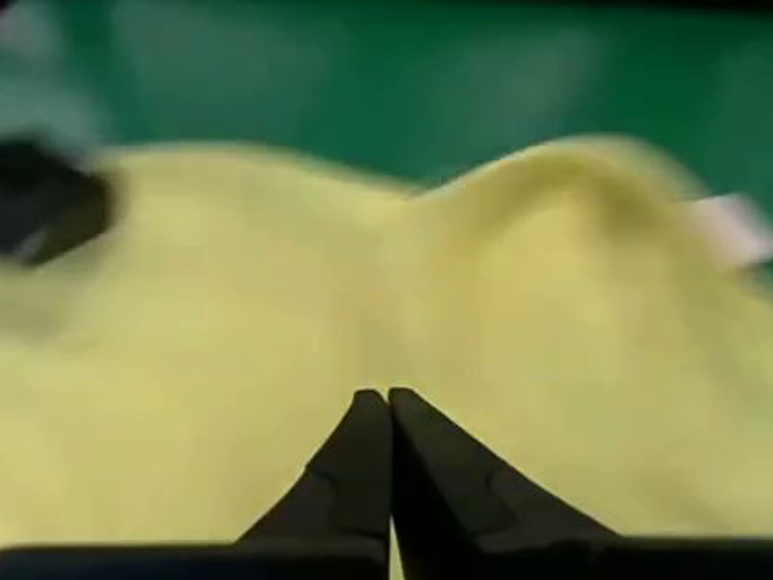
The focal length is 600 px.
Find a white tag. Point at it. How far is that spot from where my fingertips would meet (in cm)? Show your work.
Where the fingertips would meet: at (383, 431), depth: about 10.9 cm
White tag: at (735, 227), depth: about 21.3 cm
Forward = object depth - fingertip depth = 21.3 - 10.9 = 10.4 cm
Right of the fingertips: about 13.8 cm
Down from the fingertips: about -5.6 cm
Total distance = sqrt(forward^2 + right^2 + down^2) = sqrt(10.4^2 + 13.8^2 + (-5.6)^2) = 18.2 cm
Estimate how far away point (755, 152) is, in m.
0.234
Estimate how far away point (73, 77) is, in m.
0.311
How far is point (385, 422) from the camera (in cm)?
8.9
